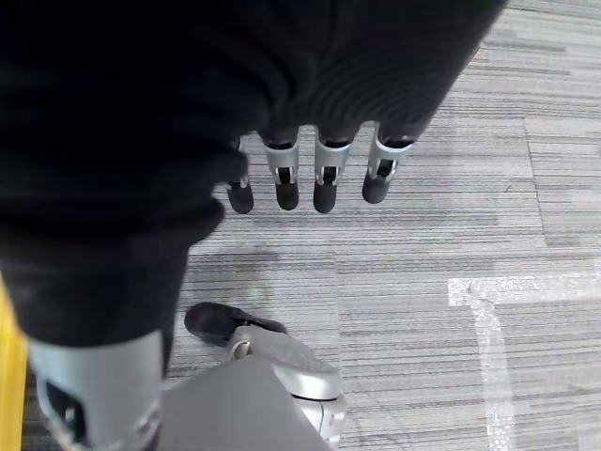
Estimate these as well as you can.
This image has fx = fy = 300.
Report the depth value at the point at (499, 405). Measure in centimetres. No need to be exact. Approx. 56 cm
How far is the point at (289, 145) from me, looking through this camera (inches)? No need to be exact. Approx. 7 in
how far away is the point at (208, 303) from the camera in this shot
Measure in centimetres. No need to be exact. Approx. 53 cm
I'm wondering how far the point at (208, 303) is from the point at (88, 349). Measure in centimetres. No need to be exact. Approx. 45 cm
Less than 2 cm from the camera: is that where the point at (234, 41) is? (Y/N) N
